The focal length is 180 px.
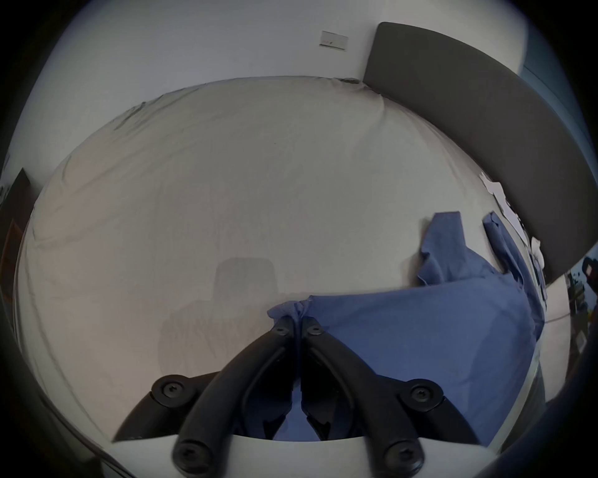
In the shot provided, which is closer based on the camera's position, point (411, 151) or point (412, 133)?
point (411, 151)

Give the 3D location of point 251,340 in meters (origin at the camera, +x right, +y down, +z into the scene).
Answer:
(-0.036, 0.076, 0.117)

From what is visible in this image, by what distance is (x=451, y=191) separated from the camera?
263 mm

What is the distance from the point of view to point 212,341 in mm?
112

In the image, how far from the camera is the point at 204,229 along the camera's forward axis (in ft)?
0.525

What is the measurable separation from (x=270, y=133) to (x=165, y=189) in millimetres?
189

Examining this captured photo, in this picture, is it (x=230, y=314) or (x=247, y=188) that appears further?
(x=247, y=188)

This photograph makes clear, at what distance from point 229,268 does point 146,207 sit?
146 millimetres

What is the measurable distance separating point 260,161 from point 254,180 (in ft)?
0.129

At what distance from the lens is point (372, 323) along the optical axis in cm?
14.0

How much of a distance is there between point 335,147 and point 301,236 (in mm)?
186

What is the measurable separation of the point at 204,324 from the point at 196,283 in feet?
0.118

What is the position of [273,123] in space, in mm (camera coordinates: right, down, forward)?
(-49, -221, 288)

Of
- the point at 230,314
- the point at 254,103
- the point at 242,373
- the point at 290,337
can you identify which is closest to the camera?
the point at 242,373

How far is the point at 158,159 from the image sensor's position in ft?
0.696

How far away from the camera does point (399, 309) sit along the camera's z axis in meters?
0.147

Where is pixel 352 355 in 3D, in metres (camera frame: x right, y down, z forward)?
(0.023, 0.051, 0.065)

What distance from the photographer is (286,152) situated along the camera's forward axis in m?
0.237

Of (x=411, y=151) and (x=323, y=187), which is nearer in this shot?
(x=323, y=187)

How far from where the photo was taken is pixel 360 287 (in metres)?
0.149

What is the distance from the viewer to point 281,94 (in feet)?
1.362

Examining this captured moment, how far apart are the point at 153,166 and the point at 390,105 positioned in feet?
2.832

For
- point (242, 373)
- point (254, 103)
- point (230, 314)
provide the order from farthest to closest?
1. point (254, 103)
2. point (230, 314)
3. point (242, 373)
